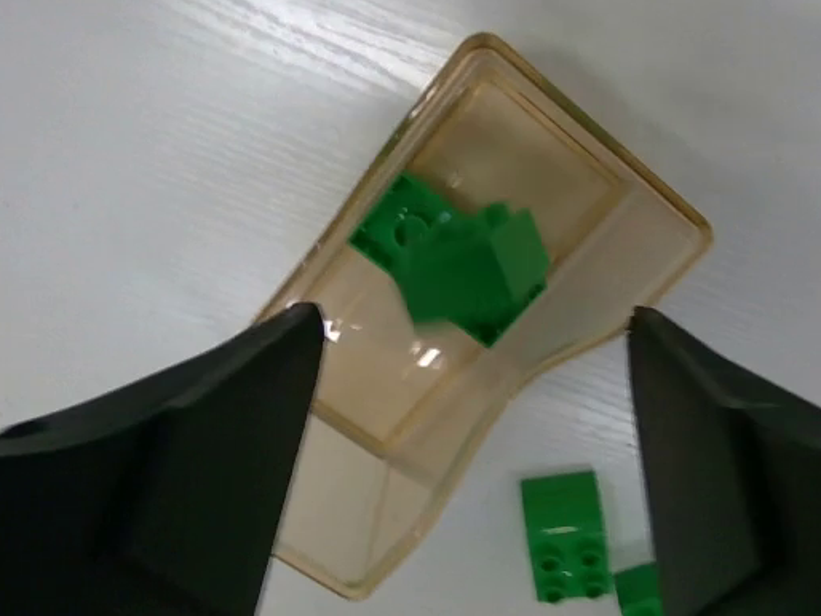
Judging by the image, how wide do you think the green brick located at (x=566, y=537) is? Use cm. Roughly is fine. Spell it out.
Three centimetres.

What's your best estimate of how long the green brick located at (x=566, y=537) is? Use cm. Roughly is fine. Spell it out.
Five centimetres.

Camera distance of the green brick located at (x=566, y=537)? Use cm. Roughly is fine. Spell it out.
Twenty-four centimetres.

